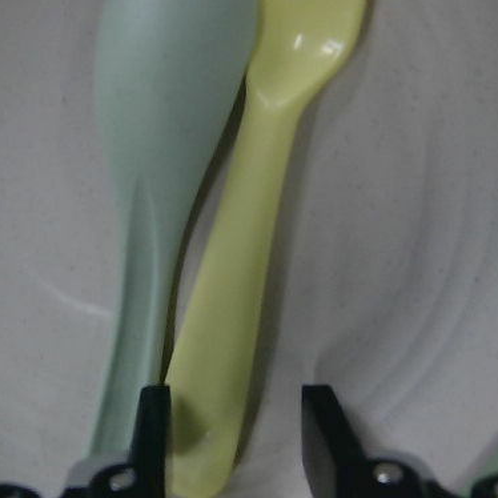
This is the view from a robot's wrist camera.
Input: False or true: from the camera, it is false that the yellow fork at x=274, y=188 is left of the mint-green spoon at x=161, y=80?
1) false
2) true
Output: 2) true
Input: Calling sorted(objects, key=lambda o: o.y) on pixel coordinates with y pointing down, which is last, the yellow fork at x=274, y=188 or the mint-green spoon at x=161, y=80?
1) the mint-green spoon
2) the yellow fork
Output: 2) the yellow fork
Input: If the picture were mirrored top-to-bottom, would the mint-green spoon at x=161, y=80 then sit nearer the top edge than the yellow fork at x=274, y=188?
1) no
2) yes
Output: 1) no
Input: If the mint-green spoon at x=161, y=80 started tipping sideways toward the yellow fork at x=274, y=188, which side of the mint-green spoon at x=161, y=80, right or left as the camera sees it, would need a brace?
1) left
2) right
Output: 2) right
